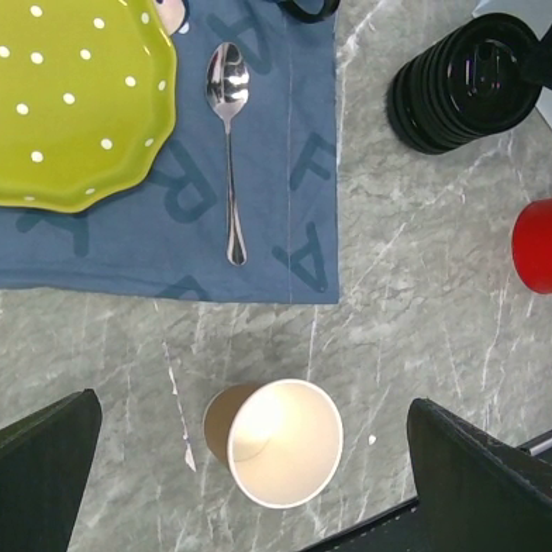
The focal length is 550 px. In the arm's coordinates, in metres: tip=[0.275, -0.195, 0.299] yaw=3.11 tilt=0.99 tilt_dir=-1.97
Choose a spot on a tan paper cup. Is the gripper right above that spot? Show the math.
Tan paper cup: at (276, 433)
Going straight down, the gripper lands at: (80, 369)
Offset right in the picture: about 0.158 m
Offset up in the picture: about -0.054 m
Picture right, in the arm's axes = (cos(yaw), sin(yaw)) = (cos(3.11), sin(3.11)) = (-1.000, 0.032)
Picture up, in the arm's axes = (-sin(yaw), cos(yaw)) = (-0.032, -1.000)
Move = offset right * picture right + offset up * picture up = 0.158 * (-1.000, 0.032) + (-0.054) * (-0.032, -1.000) = (-0.156, 0.059) m
Target = tip + move = (0.275, -0.195) + (-0.156, 0.059) = (0.119, -0.136) m
Length of the move = sqrt((-0.156)^2 + 0.059^2) = 0.167 m
Lined up (within 0.02 m)? 0.167 >= 0.02, so no
